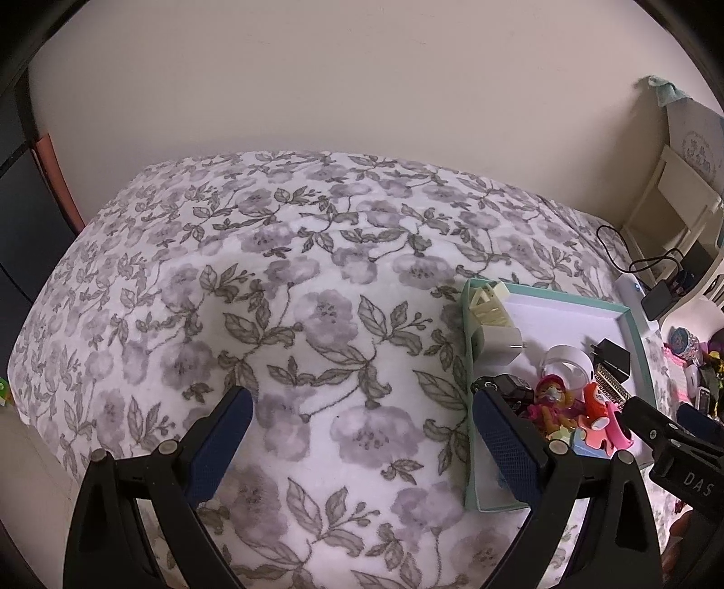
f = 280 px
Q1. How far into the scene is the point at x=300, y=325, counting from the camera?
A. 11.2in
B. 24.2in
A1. A

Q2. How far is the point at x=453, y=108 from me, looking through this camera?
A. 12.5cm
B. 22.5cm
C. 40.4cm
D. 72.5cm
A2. C

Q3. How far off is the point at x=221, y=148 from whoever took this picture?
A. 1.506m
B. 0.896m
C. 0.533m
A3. C

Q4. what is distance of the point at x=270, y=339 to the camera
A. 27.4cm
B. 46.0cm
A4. A

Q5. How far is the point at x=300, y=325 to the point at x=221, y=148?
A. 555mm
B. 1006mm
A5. A

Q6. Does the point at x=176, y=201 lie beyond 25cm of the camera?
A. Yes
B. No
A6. A

